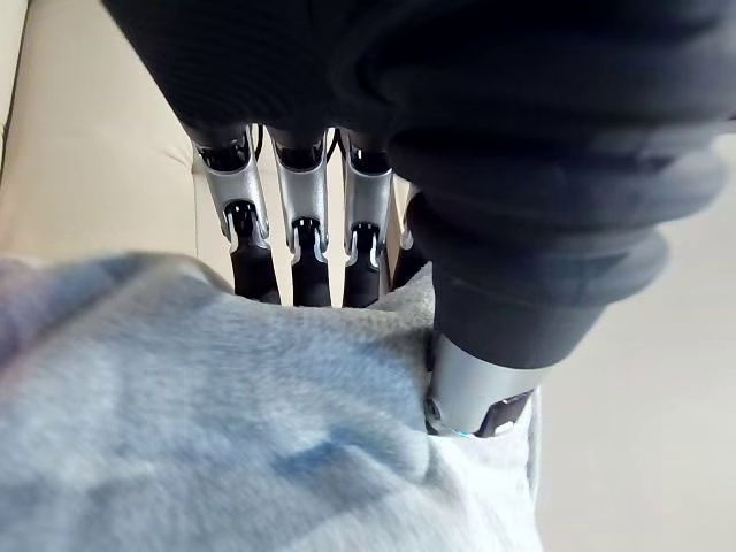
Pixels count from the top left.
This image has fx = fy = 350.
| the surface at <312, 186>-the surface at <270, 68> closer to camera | The surface at <270, 68> |
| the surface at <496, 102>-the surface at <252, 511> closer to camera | The surface at <496, 102> |
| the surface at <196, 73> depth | 6 centimeters |
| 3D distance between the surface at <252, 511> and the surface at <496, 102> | 9 centimeters |
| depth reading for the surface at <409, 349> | 8 centimeters |
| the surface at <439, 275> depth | 7 centimeters |
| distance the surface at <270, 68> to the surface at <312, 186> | 9 centimeters |
